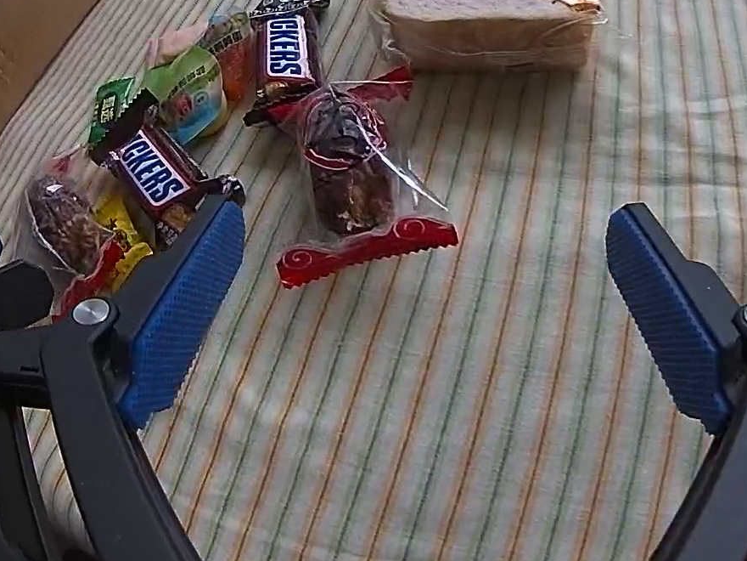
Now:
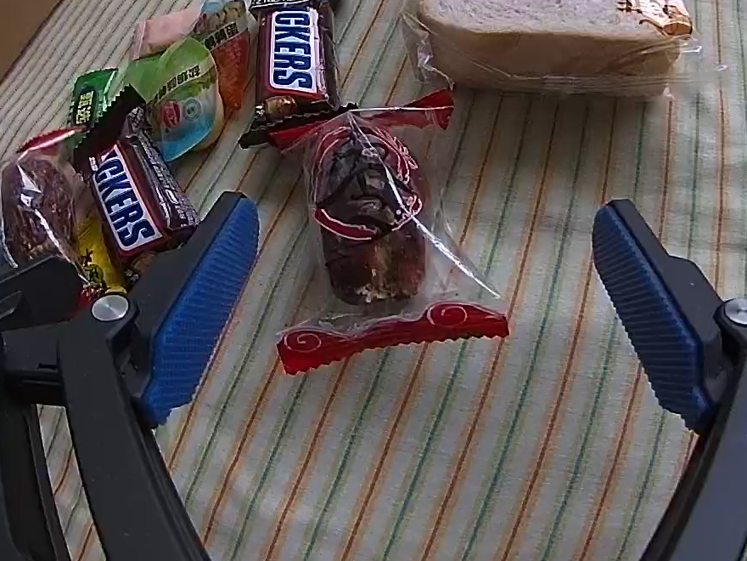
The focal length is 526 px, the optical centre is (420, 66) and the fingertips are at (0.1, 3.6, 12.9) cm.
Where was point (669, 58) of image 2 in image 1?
[582, 31]
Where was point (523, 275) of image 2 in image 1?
[474, 208]
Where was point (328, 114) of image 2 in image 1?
[314, 90]
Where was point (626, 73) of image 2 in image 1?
[546, 45]
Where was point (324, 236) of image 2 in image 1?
[312, 174]
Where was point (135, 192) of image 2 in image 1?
[163, 161]
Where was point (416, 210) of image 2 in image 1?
[381, 147]
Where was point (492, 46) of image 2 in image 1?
[441, 31]
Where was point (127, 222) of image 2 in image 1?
[157, 183]
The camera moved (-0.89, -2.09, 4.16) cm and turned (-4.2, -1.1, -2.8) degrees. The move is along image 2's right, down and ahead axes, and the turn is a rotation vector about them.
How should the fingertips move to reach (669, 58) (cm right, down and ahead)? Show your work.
In image 1: (582, 31)
Lens distortion: too large to triangulate
Depth by eye ≈ 14.2 cm
Right of the camera ≈ 7.3 cm
Down from the camera ≈ -0.2 cm
From the fingertips = (right, down, depth) - fingertips = (7.3, -0.2, 14.2) - (0.1, 3.6, 12.9) = (7.2, -3.8, 1.3) cm
Between the fingers? no
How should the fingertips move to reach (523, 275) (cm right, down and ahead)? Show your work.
In image 1: (474, 208)
Lens distortion: too large to triangulate
Depth by eye ≈ 13.3 cm
Right of the camera ≈ 2.8 cm
Down from the camera ≈ 5.7 cm
From the fingertips = (right, down, depth) - fingertips = (2.8, 5.7, 13.3) - (0.1, 3.6, 12.9) = (2.7, 2.1, 0.4) cm
Between the fingers? no
